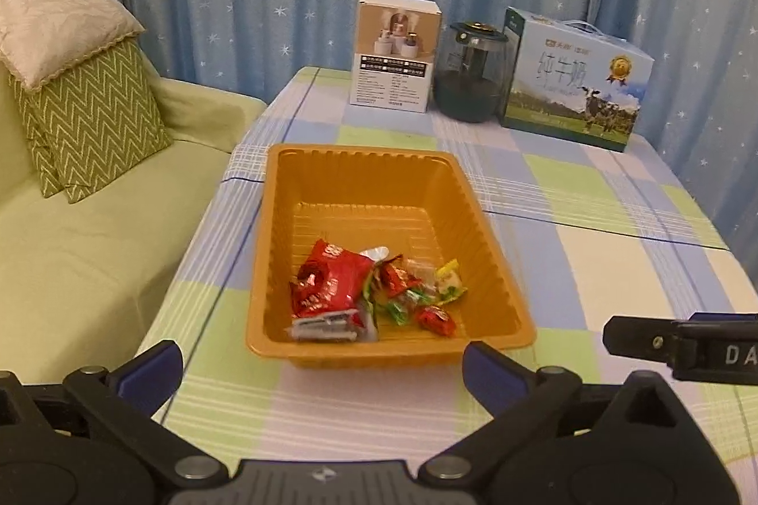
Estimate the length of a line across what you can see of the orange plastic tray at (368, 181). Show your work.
True size ≈ 21.4 cm
Edges: (254, 251), (509, 266)
Size in pixels = sqrt((509 - 254)^2 + (266 - 251)^2) = 255 px
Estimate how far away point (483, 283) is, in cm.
35.8
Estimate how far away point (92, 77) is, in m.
0.949
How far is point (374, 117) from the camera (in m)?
0.675
